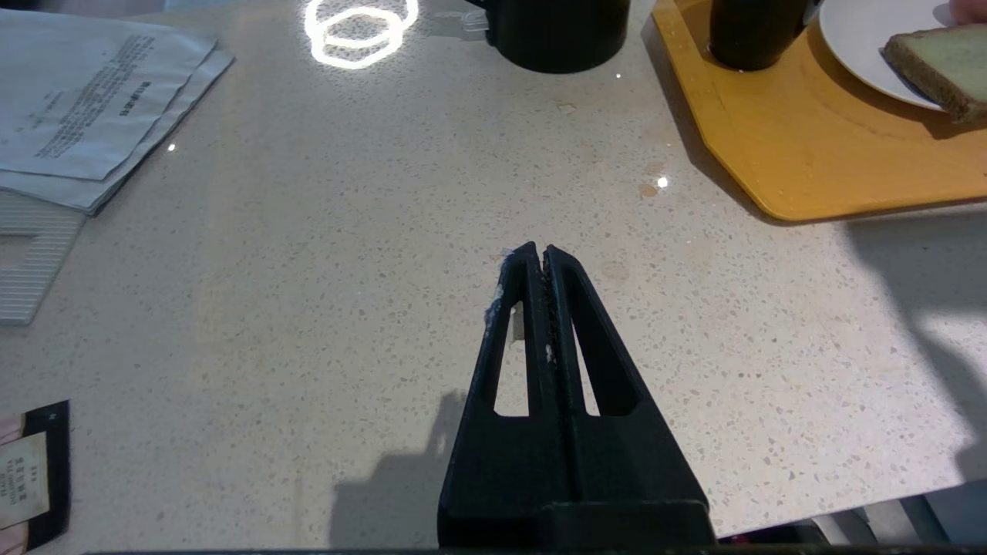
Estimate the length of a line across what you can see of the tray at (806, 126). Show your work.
True size ≈ 25.6 cm
Opposite edges: (661, 36), (932, 204)
Apparent size = √((932 − 661)² + (204 − 36)²) = 319 px
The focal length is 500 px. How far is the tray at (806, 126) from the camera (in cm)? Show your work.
Depth = focal length × true size / apparent size = 500 × 25.6 / 319 = 40.1 cm
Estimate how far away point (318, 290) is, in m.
0.380
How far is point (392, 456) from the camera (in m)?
0.319
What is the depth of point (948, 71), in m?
0.406
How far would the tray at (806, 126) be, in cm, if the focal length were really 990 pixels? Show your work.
Depth = focal length × true size / apparent size = 990 × 25.6 / 319 = 79.4 cm
